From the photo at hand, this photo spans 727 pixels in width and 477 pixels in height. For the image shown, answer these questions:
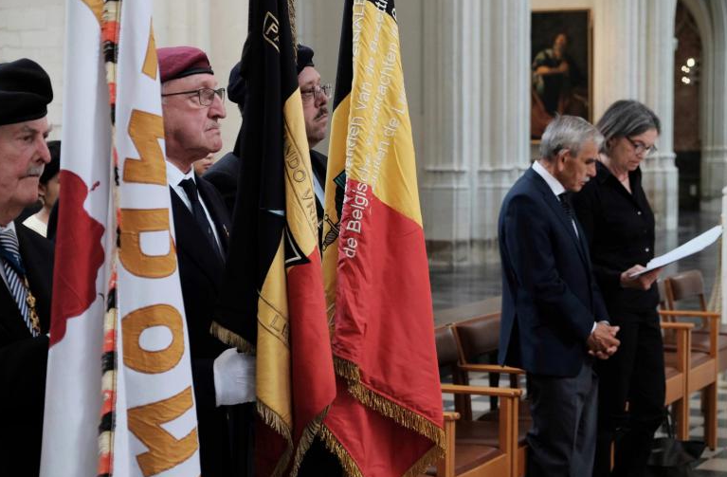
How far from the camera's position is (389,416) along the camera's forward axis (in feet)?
9.32

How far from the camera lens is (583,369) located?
16.3 feet

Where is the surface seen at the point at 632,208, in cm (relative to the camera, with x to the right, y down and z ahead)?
(121, -14, 536)

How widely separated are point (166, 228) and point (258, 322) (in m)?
0.45

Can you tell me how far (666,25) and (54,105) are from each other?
18.5 metres

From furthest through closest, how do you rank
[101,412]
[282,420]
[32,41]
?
[32,41] > [282,420] > [101,412]

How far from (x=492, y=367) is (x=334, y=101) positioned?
2647 millimetres

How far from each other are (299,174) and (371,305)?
0.39 meters

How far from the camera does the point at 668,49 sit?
986 inches

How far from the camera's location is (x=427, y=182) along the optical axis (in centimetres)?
1768

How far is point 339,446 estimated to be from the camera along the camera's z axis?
277cm

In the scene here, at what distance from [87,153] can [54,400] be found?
0.44m

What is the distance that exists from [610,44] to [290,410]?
911 inches

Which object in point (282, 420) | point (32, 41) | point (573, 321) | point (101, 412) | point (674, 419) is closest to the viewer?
point (101, 412)

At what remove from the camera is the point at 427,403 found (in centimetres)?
288

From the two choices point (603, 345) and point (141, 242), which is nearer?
point (141, 242)

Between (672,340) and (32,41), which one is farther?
(32,41)

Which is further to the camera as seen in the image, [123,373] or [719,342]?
[719,342]

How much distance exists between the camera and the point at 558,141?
4.90m

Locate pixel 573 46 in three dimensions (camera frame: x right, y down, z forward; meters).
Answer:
(4.42, -4.02, 25.10)

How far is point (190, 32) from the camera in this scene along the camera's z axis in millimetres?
8838

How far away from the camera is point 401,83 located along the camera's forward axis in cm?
295

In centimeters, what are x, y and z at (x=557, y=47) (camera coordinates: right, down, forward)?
(411, -403, 2525)
